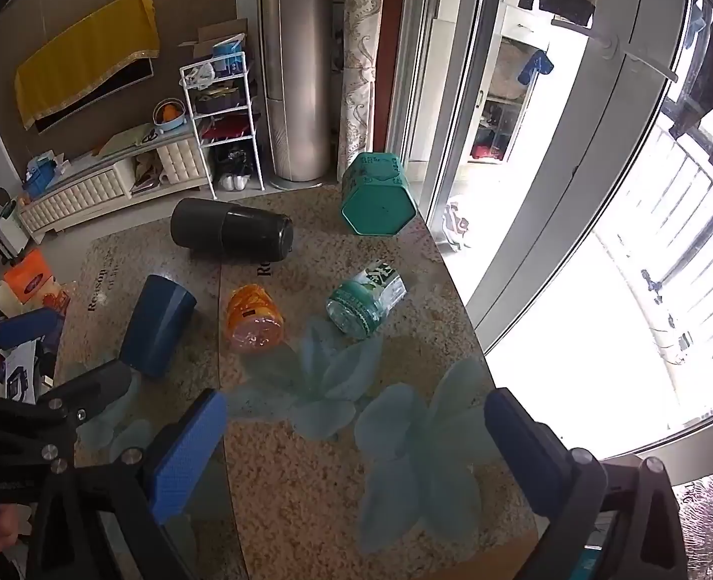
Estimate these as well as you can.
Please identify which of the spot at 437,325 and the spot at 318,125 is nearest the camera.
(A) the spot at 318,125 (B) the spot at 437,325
B
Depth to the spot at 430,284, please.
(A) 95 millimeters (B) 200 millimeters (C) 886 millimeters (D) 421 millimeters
D
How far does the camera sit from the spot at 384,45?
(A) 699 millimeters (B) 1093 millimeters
B
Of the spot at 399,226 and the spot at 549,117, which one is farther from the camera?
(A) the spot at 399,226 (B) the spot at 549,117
B
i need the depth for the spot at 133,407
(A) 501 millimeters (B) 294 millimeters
B
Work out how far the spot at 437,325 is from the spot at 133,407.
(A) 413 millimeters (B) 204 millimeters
A
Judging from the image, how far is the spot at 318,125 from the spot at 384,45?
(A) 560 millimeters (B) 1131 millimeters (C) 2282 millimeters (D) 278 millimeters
A
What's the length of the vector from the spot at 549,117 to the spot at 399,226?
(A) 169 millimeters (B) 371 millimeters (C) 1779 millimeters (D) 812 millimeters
C
